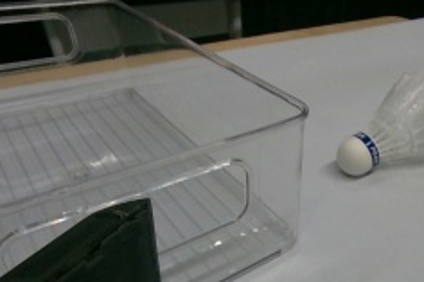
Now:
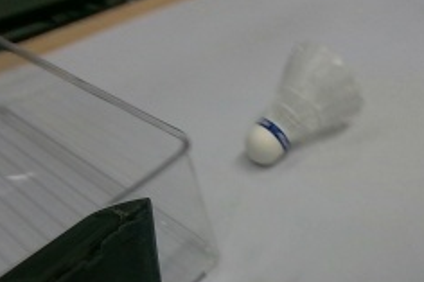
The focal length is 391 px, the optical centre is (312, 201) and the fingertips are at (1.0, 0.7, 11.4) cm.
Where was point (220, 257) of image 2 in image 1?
[296, 241]
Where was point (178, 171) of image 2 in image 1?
[288, 134]
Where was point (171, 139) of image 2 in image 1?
[291, 107]
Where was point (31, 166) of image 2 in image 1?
[142, 134]
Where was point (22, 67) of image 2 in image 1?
[171, 62]
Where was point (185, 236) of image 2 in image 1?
[268, 217]
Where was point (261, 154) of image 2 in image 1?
[351, 164]
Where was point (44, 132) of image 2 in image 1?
[161, 113]
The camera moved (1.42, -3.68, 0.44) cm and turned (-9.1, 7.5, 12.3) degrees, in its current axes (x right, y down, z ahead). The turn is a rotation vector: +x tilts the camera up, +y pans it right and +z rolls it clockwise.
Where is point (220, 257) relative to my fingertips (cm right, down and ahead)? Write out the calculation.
Same point in image 1: (296, 241)
Lens distortion: small
Corrected for the turn = (296, 241) rotated by (9.1, -7.5, -12.3) degrees = (247, 187)
Parallax in y = 187 - 257 = -70 px
Pixels from centre = 187 - 201 = -14 px
Depth = (focal length * move down - pixels from centre * move ahead) / parallax = (391 * (-3.68) - (-14) * 0.44) / (-70) = (-1438.88 - (-6.16)) / (-70) = -1432.72 / (-70) = 20.5 cm
Right of the camera = (x - centre x) * depth / focal length = (220 - 312) * 20.5 / 391 = -4.8 cm
Down from the camera = (y - centre y) * depth / focal length = (257 - 201) * 20.5 / 391 = 2.9 cm
From the fingertips = (right, down, depth) - fingertips = (-4.8, 2.9, 20.5) - (1.0, 0.7, 11.4) = (-5.8, 2.2, 9.1) cm
Between the fingers? no
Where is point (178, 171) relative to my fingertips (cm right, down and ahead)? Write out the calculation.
Same point in image 1: (288, 134)
Lens distortion: small
Corrected for the turn = (288, 134) rotated by (9.1, -7.5, -12.3) degrees = (213, 79)
Parallax in y = 79 - 171 = -92 px
Pixels from centre = 79 - 201 = -122 px
Depth = (focal length * move down - pixels from centre * move ahead) / parallax = (391 * (-3.68) - (-122) * 0.44) / (-92) = (-1438.88 - (-53.68)) / (-92) = -1385.2 / (-92) = 15.1 cm
Right of the camera = (x - centre x) * depth / focal length = (178 - 312) * 15.1 / 391 = -5.2 cm
Down from the camera = (y - centre y) * depth / focal length = (171 - 201) * 15.1 / 391 = -1.2 cm
From the fingertips = (right, down, depth) - fingertips = (-5.2, -1.2, 15.1) - (1.0, 0.7, 11.4) = (-6.2, -1.9, 3.7) cm
Between the fingers? no
